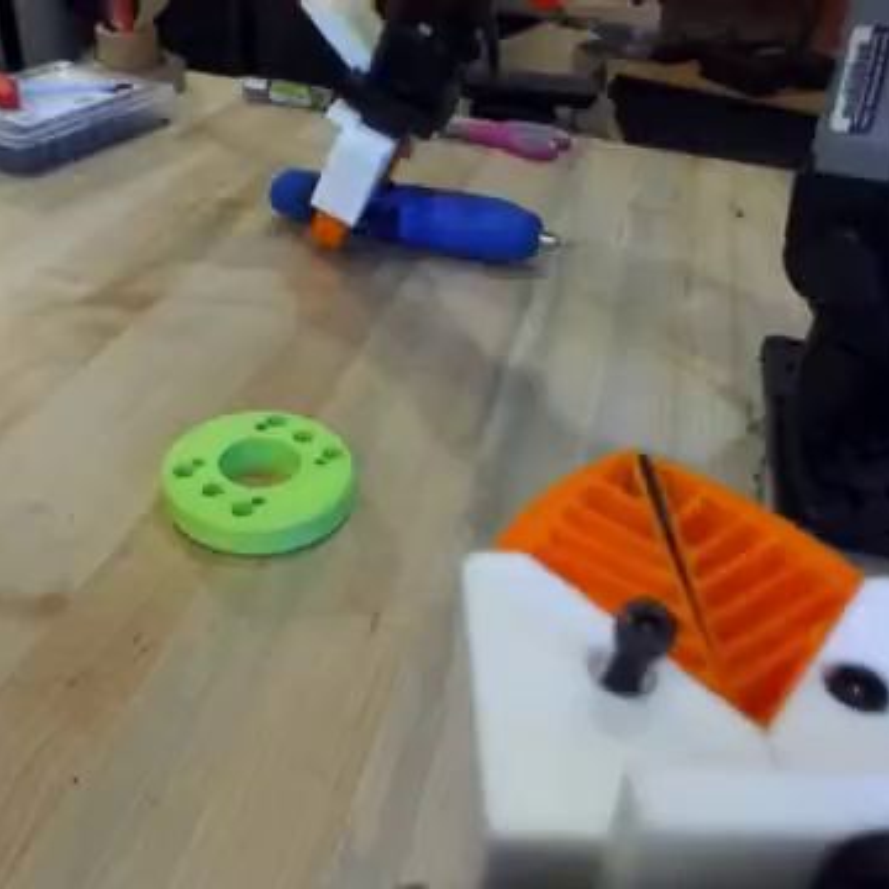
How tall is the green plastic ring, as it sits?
2.1 cm
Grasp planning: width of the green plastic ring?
8.5 cm
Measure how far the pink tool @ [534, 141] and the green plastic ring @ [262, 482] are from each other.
56.3 cm
